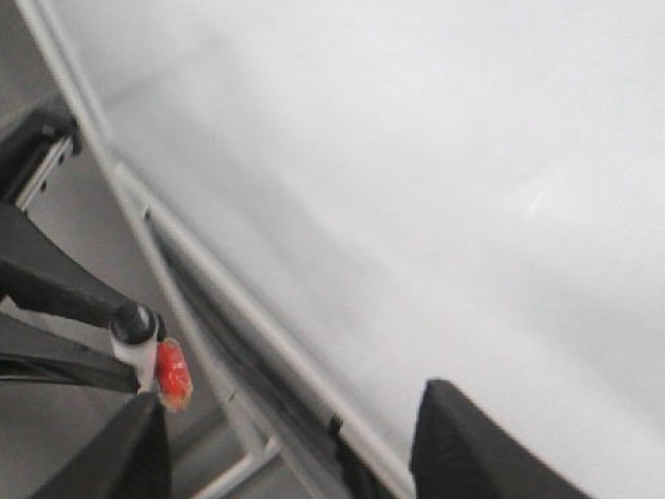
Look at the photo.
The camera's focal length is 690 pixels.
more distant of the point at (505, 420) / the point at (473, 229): The point at (505, 420).
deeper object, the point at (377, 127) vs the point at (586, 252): The point at (377, 127).
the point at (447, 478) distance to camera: 97 mm.
